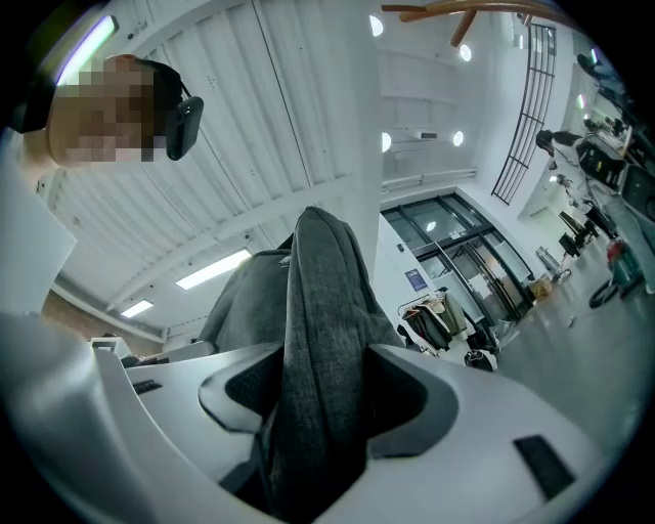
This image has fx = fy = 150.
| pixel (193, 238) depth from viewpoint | 1.64 m. |
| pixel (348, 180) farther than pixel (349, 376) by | 1.51 m. |
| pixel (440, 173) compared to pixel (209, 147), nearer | Pixel (209, 147). |
